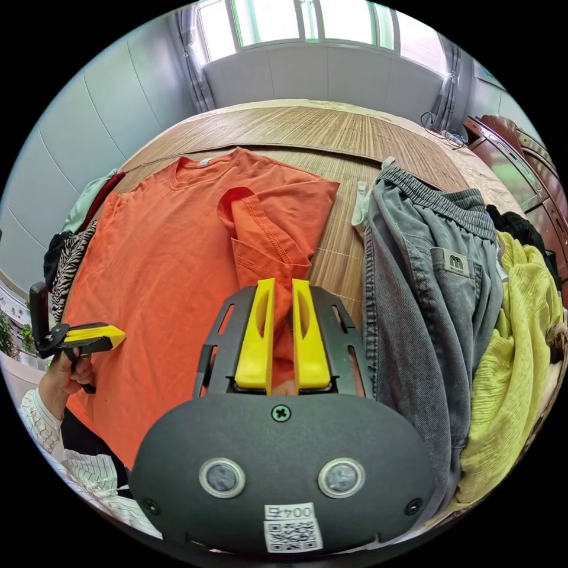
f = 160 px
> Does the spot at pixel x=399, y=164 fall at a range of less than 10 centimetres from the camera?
No
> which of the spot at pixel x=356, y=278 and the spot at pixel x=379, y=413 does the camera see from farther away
The spot at pixel x=356, y=278
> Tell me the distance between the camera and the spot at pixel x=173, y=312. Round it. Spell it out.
Eighteen centimetres
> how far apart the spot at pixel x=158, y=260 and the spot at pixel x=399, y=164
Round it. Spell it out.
Fifty-two centimetres
